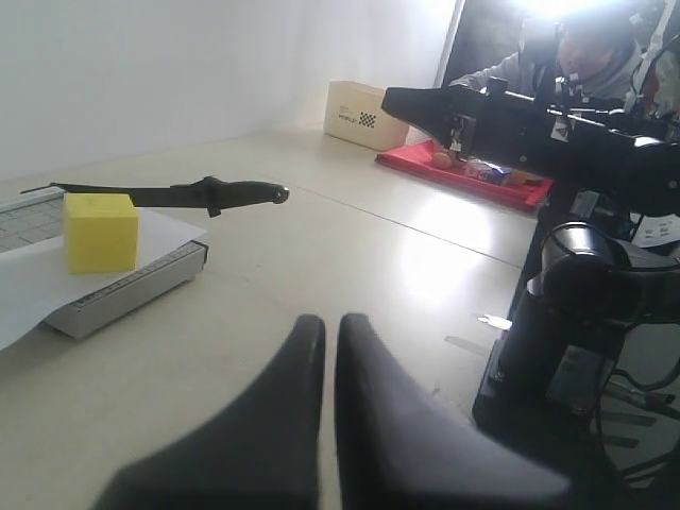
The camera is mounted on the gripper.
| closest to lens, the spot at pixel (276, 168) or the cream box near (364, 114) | spot at pixel (276, 168) |
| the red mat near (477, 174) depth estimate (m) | 1.215 |
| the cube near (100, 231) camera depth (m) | 0.499 |
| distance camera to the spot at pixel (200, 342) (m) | 0.506 |
